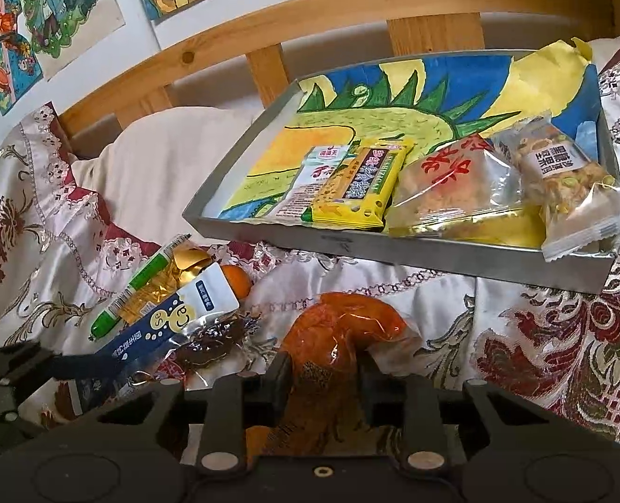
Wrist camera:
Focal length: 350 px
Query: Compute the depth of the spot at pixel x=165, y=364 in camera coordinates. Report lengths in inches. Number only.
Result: 9
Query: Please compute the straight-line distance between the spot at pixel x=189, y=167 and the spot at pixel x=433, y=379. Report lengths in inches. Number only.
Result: 16
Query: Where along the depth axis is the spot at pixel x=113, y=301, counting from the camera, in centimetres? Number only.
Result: 29
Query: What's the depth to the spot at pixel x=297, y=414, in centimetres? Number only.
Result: 12
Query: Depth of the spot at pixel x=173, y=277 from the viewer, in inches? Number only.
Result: 12
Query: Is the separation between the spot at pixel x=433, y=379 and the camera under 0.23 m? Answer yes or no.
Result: Yes.
